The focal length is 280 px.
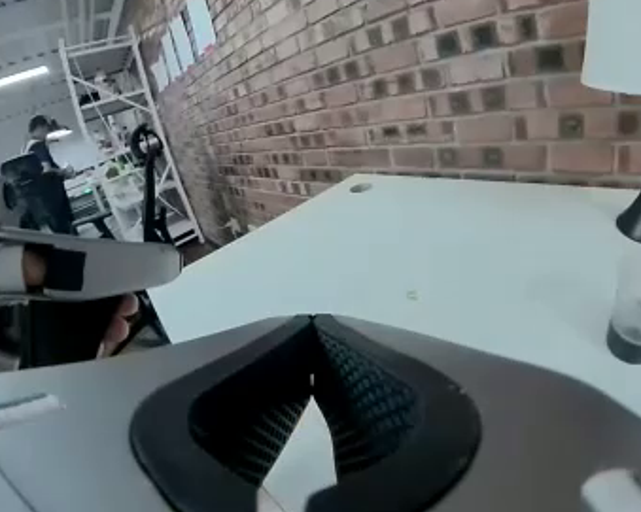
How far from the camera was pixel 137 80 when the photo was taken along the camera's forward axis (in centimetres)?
195.7

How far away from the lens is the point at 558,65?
0.322 meters

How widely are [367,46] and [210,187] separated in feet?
4.844

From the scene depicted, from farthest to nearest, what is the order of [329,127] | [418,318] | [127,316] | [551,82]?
[329,127], [551,82], [418,318], [127,316]

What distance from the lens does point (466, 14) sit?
366 millimetres

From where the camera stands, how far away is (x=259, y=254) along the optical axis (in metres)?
0.514

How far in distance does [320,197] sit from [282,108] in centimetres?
41.3

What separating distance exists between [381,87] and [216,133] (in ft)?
3.430

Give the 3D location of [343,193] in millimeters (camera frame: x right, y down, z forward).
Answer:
(56, -149, 675)

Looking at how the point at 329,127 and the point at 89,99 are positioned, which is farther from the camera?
the point at 89,99

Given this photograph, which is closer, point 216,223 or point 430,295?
point 430,295

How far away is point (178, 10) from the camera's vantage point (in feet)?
3.284

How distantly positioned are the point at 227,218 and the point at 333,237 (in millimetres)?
1427

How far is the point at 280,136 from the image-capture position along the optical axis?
0.954 meters

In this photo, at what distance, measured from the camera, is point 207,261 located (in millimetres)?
536

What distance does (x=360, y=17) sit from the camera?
502 millimetres

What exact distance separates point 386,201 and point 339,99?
338mm

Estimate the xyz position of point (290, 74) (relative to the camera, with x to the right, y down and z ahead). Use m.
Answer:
(-0.094, -0.556, 0.756)

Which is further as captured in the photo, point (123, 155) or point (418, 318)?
point (123, 155)

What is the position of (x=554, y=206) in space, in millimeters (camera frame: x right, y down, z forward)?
(378, -57, 385)

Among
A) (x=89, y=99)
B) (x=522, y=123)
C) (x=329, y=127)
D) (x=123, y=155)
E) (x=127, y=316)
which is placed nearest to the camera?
(x=127, y=316)

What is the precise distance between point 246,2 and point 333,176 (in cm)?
68.5

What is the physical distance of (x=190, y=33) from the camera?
103.8cm
